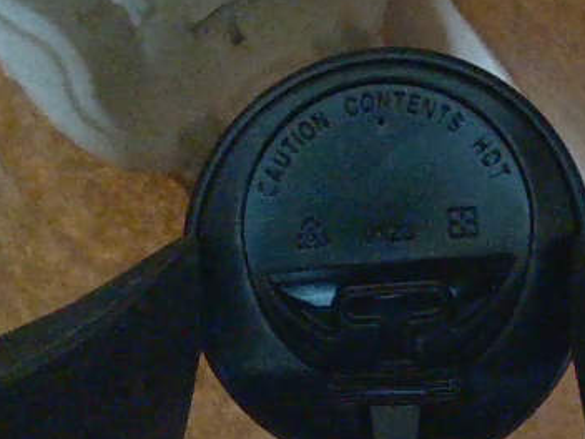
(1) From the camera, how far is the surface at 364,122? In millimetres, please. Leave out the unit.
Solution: 129
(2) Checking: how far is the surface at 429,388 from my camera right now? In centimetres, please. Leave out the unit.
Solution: 13.1
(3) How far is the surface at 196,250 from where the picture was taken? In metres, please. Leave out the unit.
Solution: 0.137
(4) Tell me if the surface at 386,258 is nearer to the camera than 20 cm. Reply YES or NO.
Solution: YES
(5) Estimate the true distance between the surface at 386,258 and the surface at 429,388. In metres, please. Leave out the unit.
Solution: 0.025
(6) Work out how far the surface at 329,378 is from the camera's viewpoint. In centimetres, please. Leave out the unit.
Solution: 13.2
